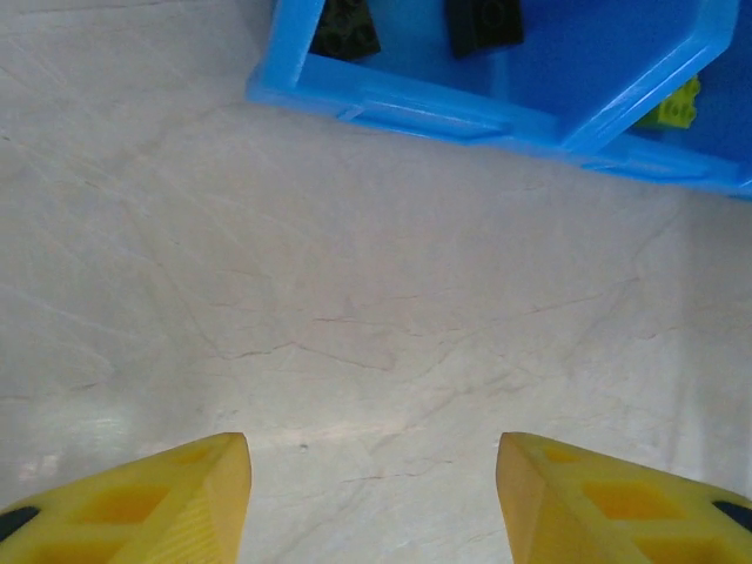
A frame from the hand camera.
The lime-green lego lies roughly 319 millimeters from the fingertips.
